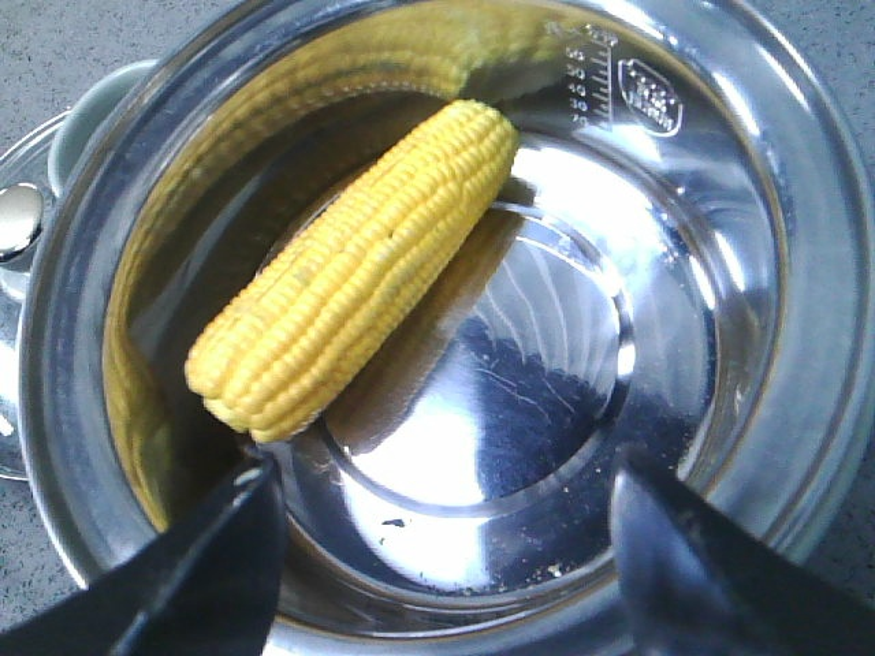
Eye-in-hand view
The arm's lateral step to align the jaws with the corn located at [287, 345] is 52 millimetres left.
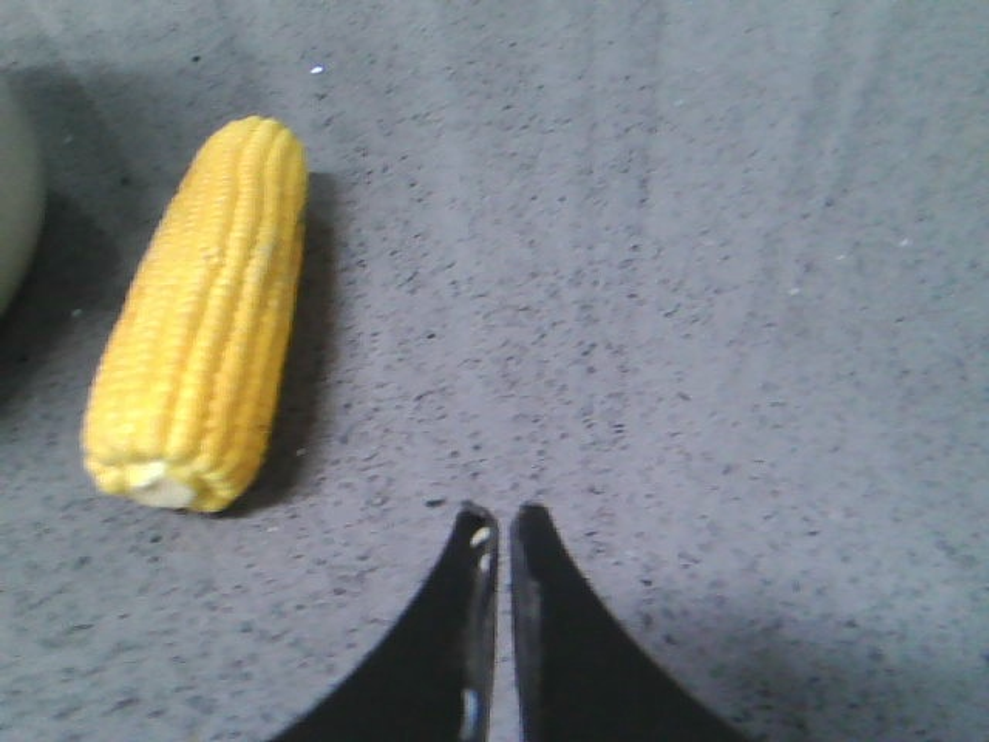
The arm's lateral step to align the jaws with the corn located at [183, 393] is 87 millimetres left.
